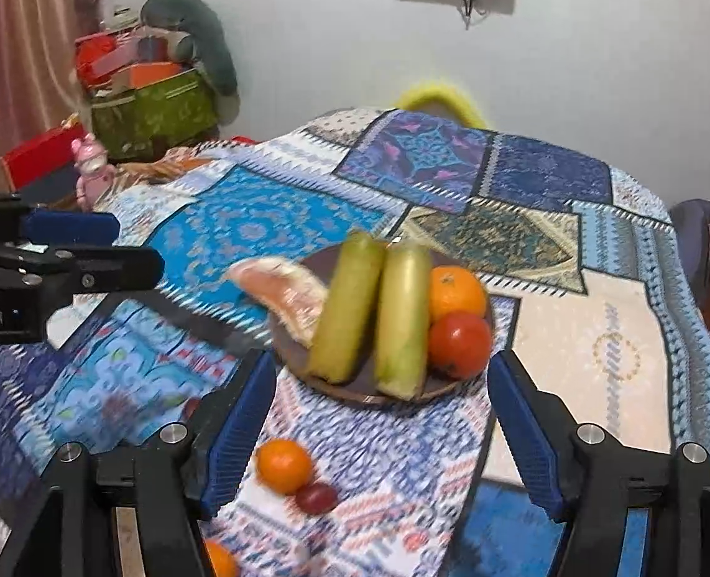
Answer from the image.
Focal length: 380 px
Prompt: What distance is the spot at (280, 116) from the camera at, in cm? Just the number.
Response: 154.0

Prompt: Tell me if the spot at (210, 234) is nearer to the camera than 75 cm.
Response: Yes

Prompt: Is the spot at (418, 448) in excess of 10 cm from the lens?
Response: Yes

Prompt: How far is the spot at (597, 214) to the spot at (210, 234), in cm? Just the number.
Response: 52.0

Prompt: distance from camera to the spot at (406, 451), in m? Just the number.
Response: 0.247

